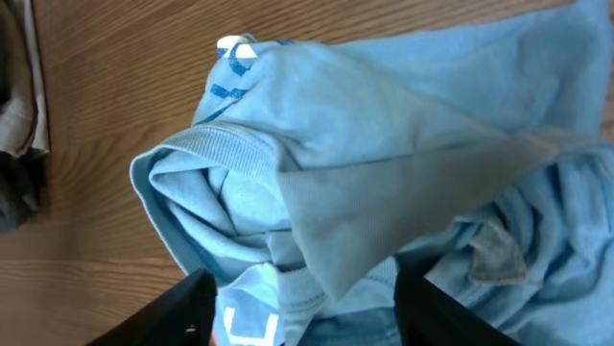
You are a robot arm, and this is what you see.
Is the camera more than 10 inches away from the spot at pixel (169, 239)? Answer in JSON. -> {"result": false}
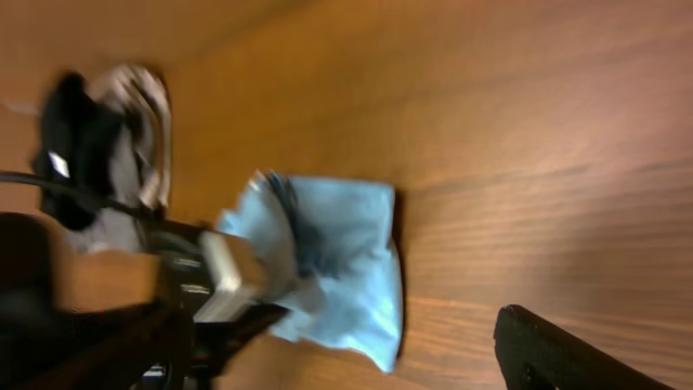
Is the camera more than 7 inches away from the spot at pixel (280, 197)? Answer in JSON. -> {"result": true}
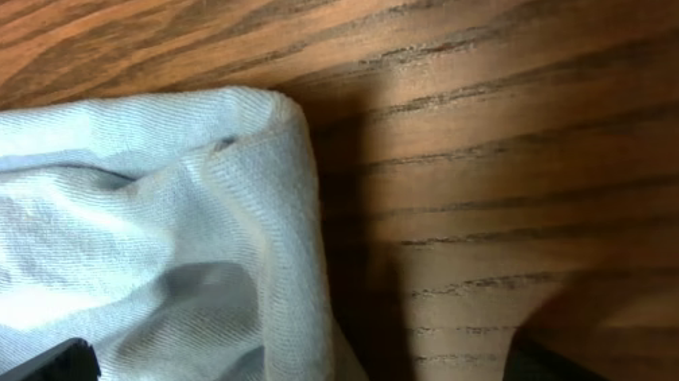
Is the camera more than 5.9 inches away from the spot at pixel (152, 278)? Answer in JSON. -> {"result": false}
